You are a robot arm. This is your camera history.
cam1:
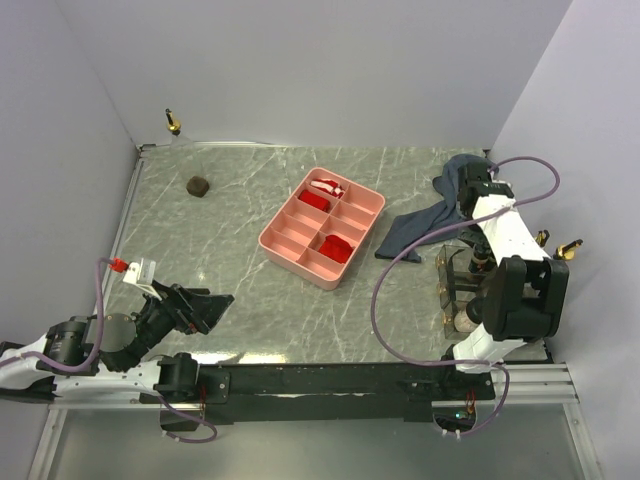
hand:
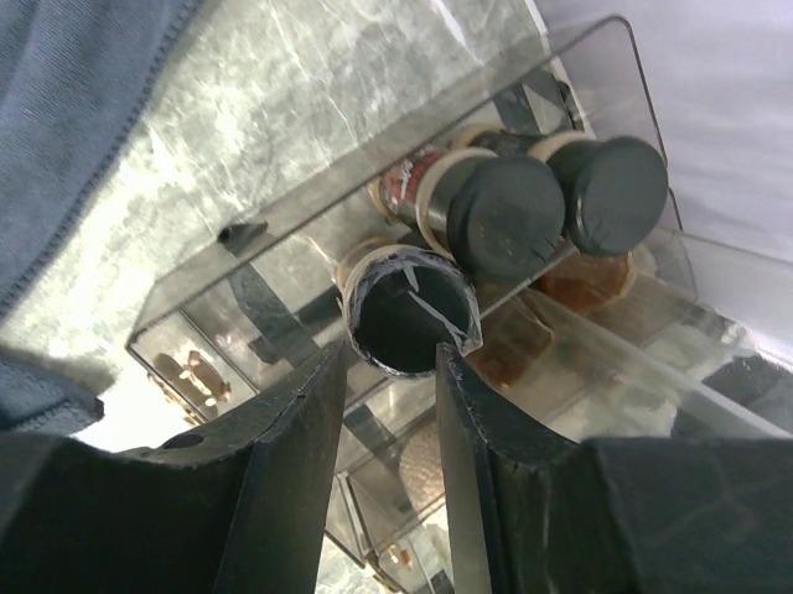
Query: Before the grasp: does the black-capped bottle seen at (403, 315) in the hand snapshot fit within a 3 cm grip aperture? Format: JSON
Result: {"answer": false}
